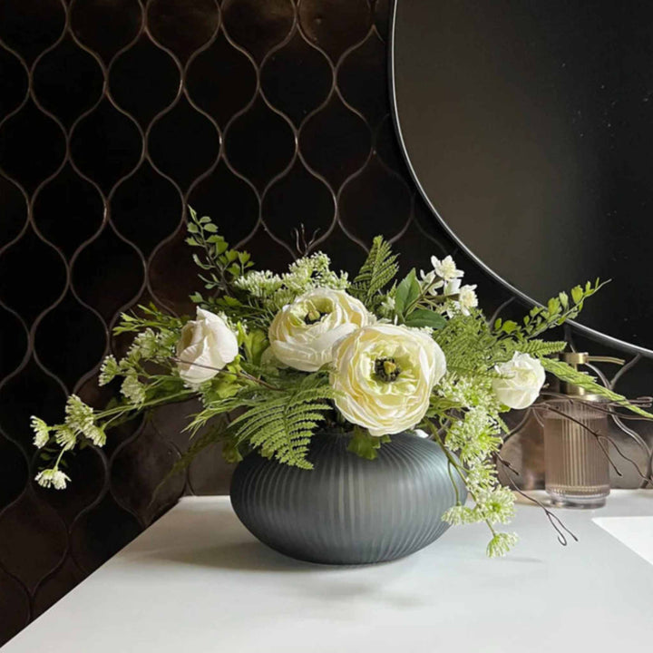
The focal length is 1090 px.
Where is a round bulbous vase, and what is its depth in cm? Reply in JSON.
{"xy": [347, 501], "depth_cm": 98.3}
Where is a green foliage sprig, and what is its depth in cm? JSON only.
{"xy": [375, 274], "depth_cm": 106.8}
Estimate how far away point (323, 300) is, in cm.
98.9
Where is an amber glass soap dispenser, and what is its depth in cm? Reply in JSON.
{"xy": [577, 443], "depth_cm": 126.0}
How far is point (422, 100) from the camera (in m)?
1.37
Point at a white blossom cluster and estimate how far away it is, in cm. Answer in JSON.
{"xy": [292, 281], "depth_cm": 104.4}
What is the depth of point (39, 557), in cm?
137.5
